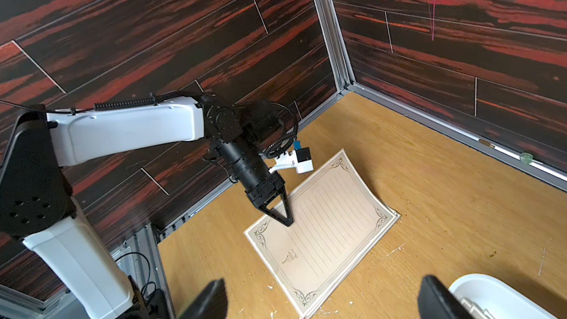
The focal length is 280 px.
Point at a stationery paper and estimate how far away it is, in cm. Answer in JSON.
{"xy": [311, 252], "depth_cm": 58.7}
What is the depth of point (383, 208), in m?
0.603
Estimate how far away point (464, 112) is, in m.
0.647
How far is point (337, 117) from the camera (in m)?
0.865
